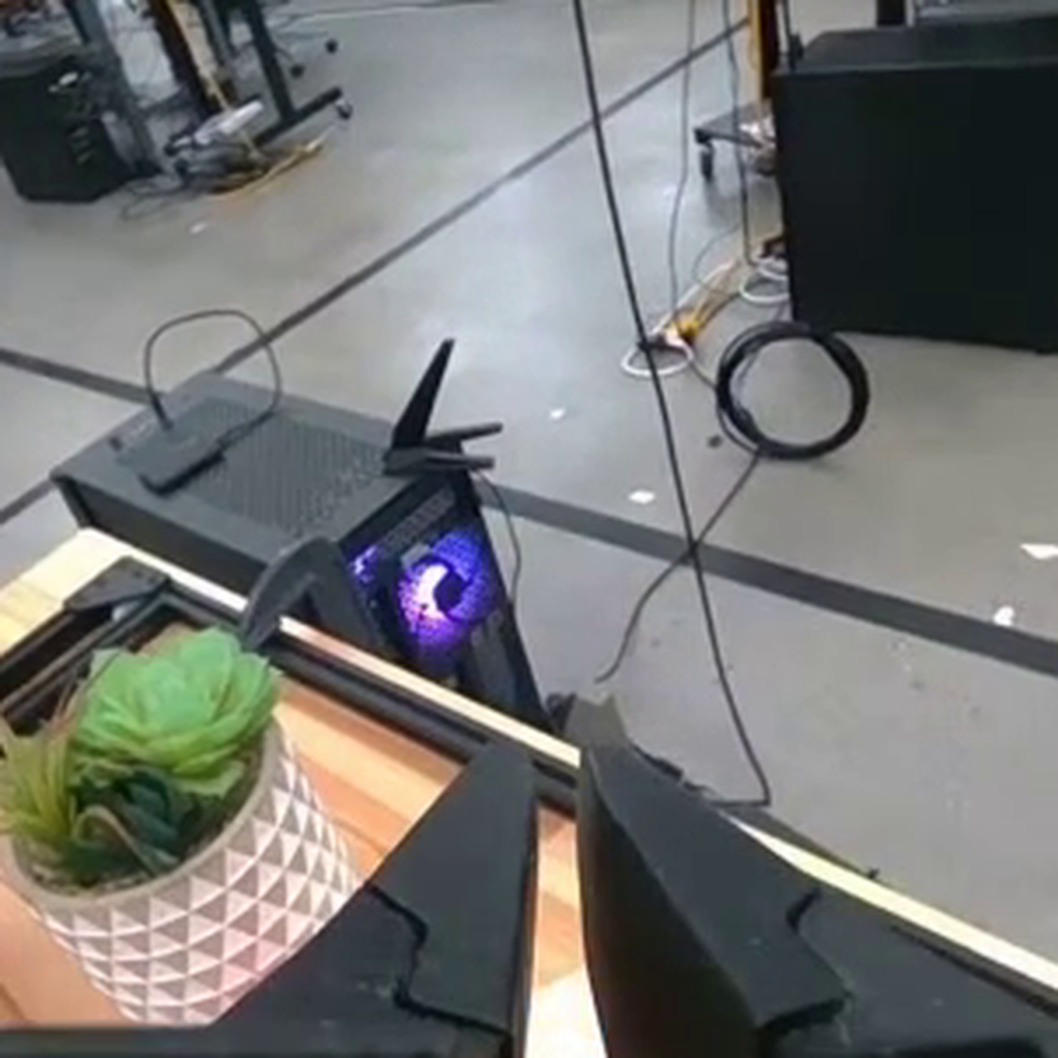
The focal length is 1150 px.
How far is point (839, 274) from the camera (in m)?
2.447
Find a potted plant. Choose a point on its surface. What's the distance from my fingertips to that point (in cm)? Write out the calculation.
Where the fingertips would meet: pixel (567, 790), depth ≈ 10.9 cm
Potted plant: pixel (176, 864), depth ≈ 45.6 cm
Forward = object depth - fingertip depth = 45.6 - 10.9 = 34.7 cm
Right of the fingertips ≈ -12.2 cm
Down from the fingertips ≈ 8.9 cm
Total distance = √(forward² + right² + down²) = √(34.7² + (-12.2)² + 8.9²) = 37.8 cm
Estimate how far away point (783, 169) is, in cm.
236.9
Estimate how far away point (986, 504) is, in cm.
198.5
